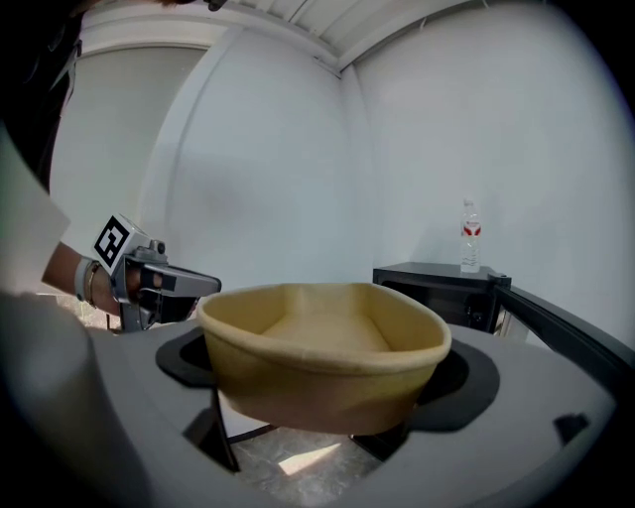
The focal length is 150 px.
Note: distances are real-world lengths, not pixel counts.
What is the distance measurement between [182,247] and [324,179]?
0.731 metres

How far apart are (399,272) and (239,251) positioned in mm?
564

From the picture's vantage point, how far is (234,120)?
48.0 centimetres

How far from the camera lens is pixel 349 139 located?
2.950 feet

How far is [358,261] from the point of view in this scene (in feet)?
2.891

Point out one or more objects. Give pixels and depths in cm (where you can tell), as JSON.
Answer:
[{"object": "fridge", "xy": [437, 284], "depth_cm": 33.3}, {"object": "container", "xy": [323, 346]}]

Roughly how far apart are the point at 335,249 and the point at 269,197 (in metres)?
0.435

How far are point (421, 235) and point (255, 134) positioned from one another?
91.5 cm

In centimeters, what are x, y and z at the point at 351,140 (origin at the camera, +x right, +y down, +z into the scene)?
(23.1, -76.9, 89.1)

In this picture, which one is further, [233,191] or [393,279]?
[233,191]

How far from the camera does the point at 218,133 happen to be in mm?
451

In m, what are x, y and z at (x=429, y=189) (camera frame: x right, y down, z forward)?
(0.540, -0.303, 0.604)

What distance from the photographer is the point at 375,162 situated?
81.3 centimetres

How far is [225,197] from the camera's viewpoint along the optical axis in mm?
499

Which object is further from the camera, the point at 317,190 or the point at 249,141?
the point at 317,190

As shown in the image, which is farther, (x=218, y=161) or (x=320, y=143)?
(x=320, y=143)

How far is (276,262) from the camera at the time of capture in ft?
2.052

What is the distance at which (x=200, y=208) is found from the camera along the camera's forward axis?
17.60 inches
